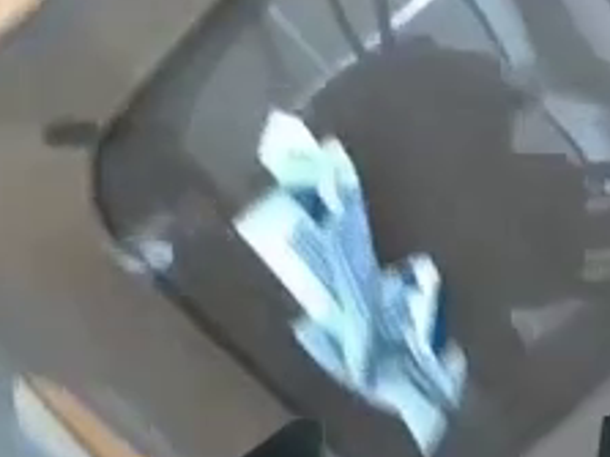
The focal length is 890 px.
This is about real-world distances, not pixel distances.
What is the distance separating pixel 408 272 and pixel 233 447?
2.38 inches

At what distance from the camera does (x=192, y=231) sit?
0.203 meters

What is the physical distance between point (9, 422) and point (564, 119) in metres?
0.125

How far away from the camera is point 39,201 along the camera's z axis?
20.7 centimetres

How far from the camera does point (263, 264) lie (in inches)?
7.92

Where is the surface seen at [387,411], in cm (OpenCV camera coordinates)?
(1.9, 4.3, 20.2)

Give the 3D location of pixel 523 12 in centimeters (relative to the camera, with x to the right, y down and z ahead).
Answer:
(4.6, -4.5, 18.7)

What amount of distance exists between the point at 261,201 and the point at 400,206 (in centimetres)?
3.1

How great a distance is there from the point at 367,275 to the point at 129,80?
68mm

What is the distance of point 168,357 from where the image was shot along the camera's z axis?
0.208 metres

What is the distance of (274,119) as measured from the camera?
0.644 ft

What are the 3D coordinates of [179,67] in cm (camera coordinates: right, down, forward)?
(-2.7, -3.5, 19.8)

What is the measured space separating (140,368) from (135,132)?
54 millimetres

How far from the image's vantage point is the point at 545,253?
0.193 meters

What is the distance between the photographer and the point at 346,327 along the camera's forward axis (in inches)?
7.41

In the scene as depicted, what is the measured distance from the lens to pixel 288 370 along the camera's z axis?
0.204 meters

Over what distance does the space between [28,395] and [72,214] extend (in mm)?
66

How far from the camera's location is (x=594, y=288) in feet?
0.630
